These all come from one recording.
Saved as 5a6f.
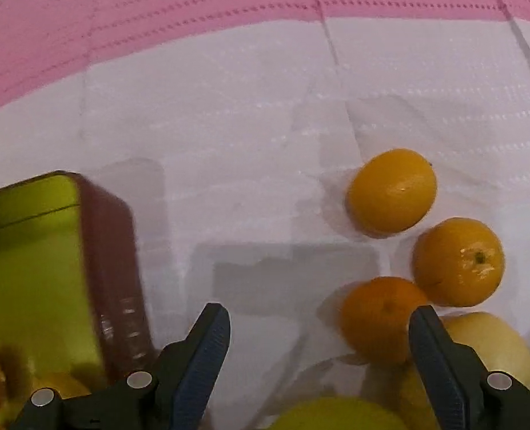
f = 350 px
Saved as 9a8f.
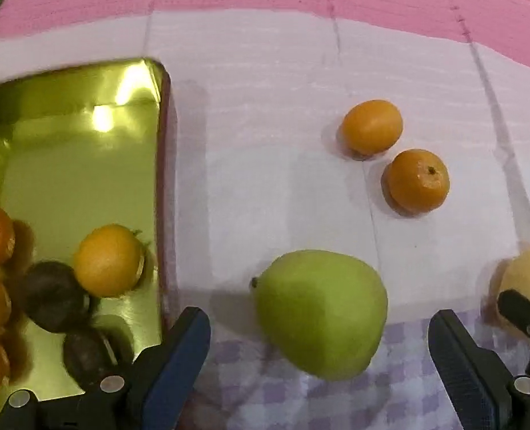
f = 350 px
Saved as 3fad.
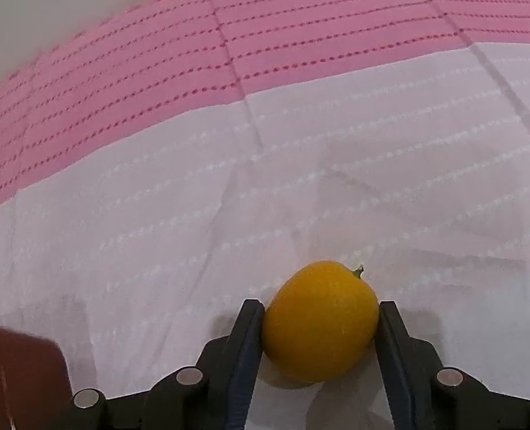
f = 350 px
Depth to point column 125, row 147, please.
Maybe 0.177 metres.
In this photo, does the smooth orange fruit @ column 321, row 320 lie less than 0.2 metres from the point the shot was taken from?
yes
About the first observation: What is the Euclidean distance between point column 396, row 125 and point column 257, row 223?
Close to 0.089 metres.
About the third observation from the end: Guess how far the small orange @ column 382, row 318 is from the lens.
Somewhere near 0.131 metres.
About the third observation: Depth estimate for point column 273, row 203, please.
The depth is 0.149 metres.
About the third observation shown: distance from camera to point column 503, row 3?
Close to 0.188 metres.
